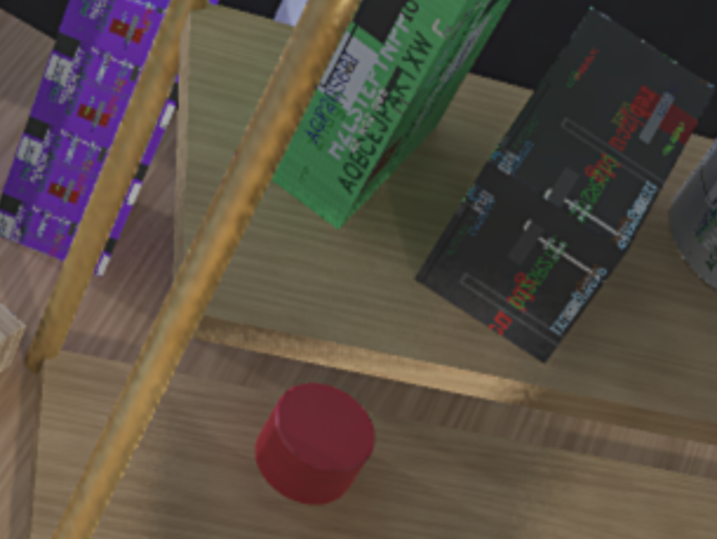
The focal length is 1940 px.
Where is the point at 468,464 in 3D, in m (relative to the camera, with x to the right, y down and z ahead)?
(0.062, 0.110, 1.090)

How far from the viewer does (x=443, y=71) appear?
76.7 centimetres

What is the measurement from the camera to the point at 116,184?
0.930m

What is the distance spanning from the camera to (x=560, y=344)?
2.635 feet

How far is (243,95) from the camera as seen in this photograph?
0.827m

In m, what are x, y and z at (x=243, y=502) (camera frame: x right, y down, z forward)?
(-0.060, 0.122, 1.017)

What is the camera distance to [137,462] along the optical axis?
1.009m

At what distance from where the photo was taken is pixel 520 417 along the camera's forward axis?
3.765 feet

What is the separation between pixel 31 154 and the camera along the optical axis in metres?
1.041

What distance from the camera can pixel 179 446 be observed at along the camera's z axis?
1.025 metres
